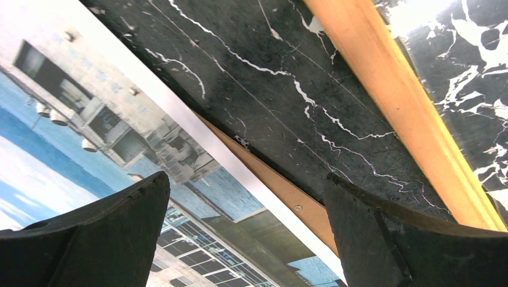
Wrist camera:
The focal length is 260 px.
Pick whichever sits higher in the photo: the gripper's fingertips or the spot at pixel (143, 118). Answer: The spot at pixel (143, 118).
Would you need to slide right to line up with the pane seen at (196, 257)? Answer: No.
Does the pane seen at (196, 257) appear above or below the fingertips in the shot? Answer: Below.
